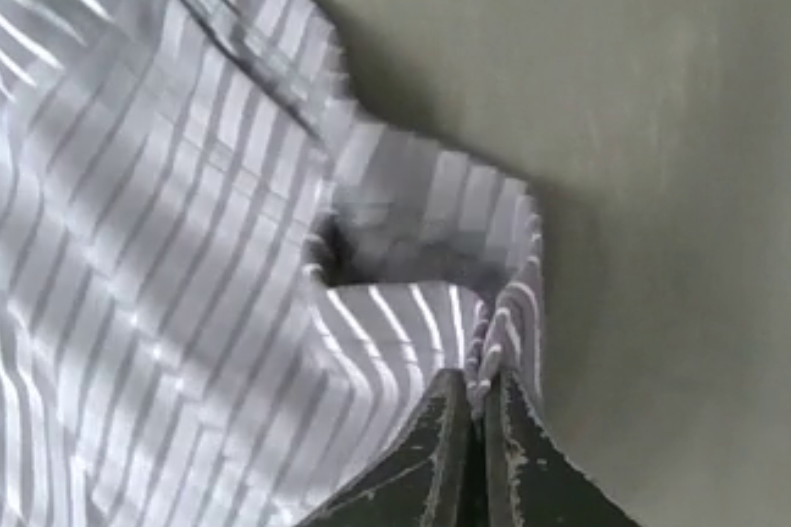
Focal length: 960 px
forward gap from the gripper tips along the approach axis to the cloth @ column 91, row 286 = 4.6 cm
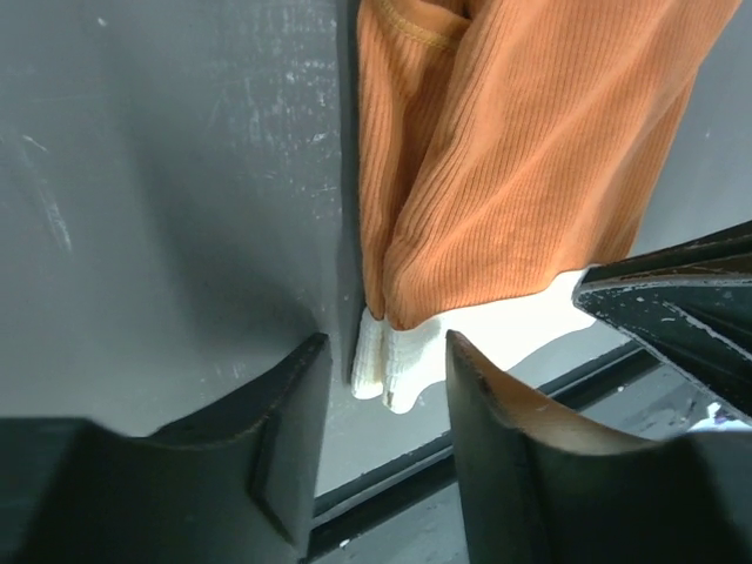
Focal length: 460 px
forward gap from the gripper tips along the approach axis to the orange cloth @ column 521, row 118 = 4.2 cm
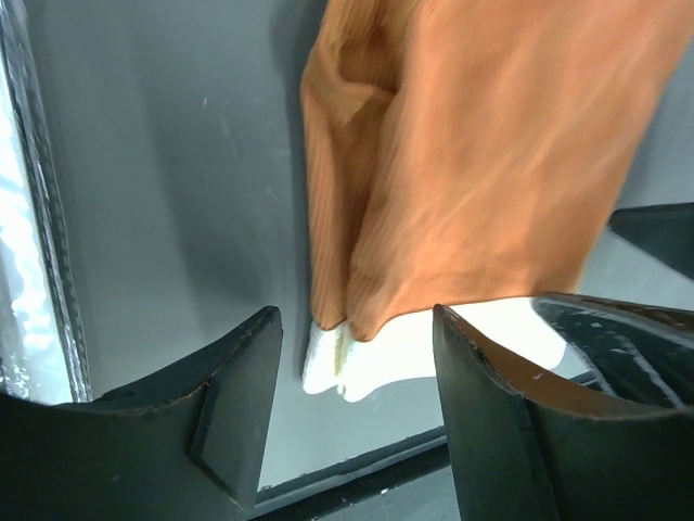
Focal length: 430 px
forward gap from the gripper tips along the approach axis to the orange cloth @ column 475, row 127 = 4.8 cm
